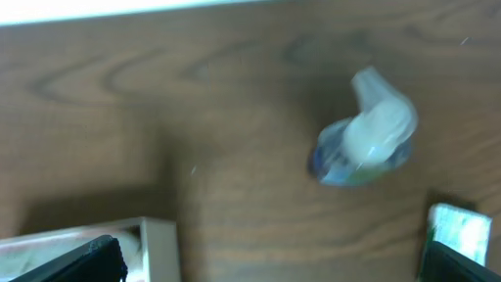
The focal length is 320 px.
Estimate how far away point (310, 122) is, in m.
0.391
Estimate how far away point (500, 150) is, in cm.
37.6
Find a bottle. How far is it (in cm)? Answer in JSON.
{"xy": [364, 146], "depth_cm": 24.9}
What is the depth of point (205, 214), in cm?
36.4
